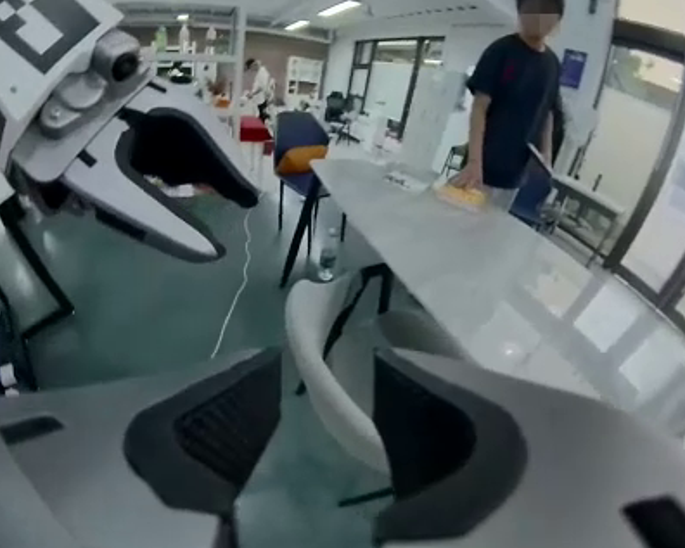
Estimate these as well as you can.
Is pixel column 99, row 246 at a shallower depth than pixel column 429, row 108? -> yes
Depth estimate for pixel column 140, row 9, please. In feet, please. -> around 3.7 ft
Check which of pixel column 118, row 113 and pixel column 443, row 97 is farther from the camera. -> pixel column 443, row 97
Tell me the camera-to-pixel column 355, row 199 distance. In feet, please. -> around 2.5 ft
